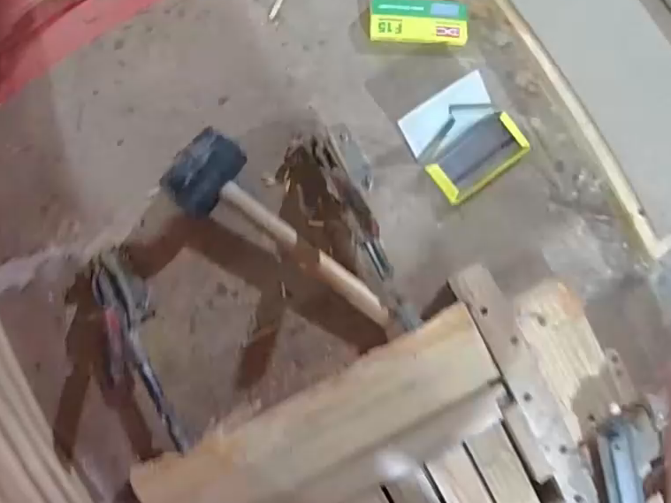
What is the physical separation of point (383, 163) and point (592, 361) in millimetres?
340

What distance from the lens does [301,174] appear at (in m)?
0.632

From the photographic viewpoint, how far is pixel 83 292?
628 mm

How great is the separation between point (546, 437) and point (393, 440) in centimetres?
17.7

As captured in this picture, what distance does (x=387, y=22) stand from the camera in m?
0.640

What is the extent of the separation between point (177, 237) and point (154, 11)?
1.064 ft

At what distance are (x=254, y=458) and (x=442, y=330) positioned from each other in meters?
0.245

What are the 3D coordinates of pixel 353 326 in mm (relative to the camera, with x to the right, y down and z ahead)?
(20, 83, 602)

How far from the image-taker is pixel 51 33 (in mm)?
673

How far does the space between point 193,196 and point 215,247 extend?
69mm

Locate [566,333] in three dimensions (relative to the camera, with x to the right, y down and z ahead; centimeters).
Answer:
(26.2, 9.1, 57.4)

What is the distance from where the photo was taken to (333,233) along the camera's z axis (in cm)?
63.3

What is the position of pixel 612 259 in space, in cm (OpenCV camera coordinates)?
(34.4, 0.8, 61.6)

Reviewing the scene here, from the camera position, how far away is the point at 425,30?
0.637 metres

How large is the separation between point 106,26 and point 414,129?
45.3cm

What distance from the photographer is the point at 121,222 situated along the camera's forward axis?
634 millimetres

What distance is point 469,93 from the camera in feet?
2.021

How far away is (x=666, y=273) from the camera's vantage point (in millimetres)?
608
